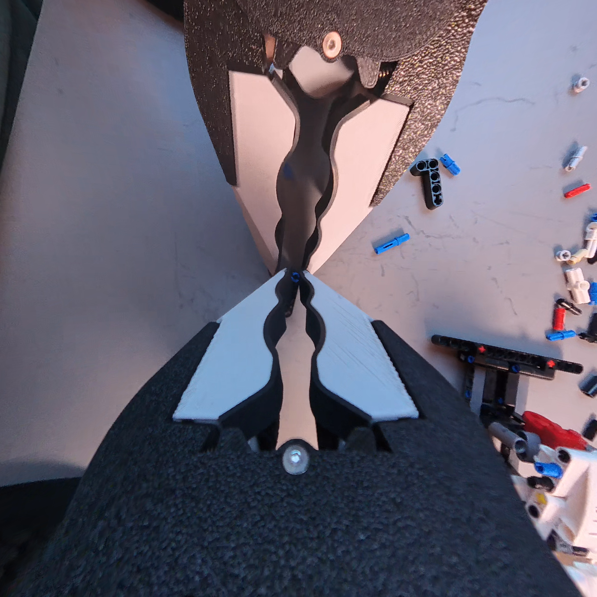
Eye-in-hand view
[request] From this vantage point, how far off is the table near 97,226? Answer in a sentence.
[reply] The table near 97,226 sits about 0.165 m away.
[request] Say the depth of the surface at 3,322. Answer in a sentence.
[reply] I'd estimate 0.166 m.
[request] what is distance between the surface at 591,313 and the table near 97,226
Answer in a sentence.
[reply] My estimate is 0.349 m.
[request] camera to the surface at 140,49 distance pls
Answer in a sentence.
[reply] The depth is 0.160 m.
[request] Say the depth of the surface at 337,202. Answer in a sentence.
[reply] The surface at 337,202 sits about 0.121 m away.
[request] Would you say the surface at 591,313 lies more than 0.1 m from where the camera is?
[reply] Yes
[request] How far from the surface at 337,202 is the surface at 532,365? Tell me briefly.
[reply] Looks like 0.171 m.
